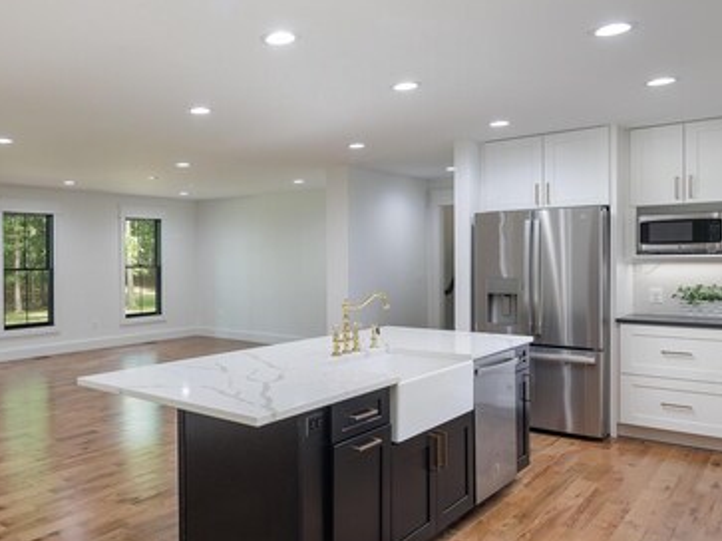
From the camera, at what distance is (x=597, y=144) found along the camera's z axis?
4.96m

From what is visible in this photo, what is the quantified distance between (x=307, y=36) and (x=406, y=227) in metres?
4.84

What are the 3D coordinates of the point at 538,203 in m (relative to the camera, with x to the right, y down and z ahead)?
(1.45, -0.54, 5.26)

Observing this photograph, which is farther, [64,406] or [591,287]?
[64,406]

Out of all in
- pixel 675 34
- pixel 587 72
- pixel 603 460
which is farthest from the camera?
pixel 603 460

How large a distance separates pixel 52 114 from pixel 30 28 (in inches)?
68.1

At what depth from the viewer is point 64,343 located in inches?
363

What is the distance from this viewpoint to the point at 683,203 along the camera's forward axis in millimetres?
4876

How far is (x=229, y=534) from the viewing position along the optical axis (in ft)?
7.93

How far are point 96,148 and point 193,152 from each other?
86cm

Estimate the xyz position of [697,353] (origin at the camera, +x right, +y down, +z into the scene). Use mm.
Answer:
(2424, 601, 4622)

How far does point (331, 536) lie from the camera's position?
7.54 ft

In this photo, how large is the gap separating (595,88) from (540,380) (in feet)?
7.55

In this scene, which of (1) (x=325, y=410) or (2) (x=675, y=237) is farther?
(2) (x=675, y=237)

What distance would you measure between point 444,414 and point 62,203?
26.1 ft

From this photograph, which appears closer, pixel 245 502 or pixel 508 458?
pixel 245 502

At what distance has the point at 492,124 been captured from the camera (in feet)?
15.9

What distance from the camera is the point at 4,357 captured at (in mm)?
8491

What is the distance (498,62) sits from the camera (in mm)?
3346

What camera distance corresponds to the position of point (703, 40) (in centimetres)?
306

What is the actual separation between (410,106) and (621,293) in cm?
229

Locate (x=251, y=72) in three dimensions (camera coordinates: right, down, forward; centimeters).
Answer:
(-60, -107, 343)

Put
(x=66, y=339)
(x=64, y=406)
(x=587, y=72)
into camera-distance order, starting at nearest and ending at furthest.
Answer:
(x=587, y=72)
(x=64, y=406)
(x=66, y=339)
